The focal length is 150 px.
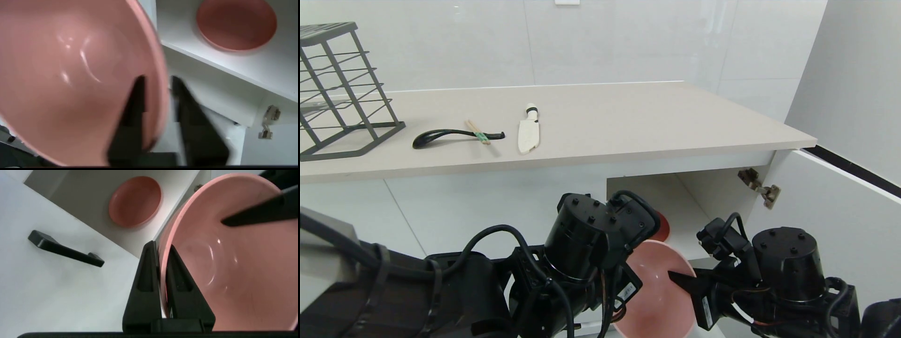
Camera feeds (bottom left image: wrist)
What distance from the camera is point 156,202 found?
44.1 centimetres

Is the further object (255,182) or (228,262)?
(228,262)

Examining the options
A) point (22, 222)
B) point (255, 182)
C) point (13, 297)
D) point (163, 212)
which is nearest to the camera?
point (255, 182)

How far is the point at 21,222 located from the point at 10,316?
11.9cm

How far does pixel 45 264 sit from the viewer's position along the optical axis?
19.1 centimetres

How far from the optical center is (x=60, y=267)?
20.9 cm

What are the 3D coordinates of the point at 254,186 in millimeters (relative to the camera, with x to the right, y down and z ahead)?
(87, -59, 126)

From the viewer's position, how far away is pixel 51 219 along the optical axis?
0.17 m

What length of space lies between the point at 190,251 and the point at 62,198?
0.59 metres

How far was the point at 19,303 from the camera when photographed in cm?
18.7

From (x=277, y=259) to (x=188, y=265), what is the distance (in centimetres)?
9.2

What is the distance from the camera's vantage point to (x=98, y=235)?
239mm

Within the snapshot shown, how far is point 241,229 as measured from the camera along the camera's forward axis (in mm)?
171

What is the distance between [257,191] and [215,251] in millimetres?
75

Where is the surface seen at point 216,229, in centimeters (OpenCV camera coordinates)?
(7.7, -3.2, 17.6)

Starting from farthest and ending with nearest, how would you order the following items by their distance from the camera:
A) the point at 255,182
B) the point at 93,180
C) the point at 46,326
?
1. the point at 93,180
2. the point at 46,326
3. the point at 255,182

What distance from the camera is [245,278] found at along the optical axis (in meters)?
0.18

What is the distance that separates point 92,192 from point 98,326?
1.467 ft

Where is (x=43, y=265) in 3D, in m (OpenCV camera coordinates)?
(-0.132, 0.010, 0.189)

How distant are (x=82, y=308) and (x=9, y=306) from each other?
0.12 m

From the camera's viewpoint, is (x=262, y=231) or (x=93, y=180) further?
(x=93, y=180)

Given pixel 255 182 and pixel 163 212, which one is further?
pixel 163 212

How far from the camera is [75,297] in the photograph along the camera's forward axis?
25.6 cm
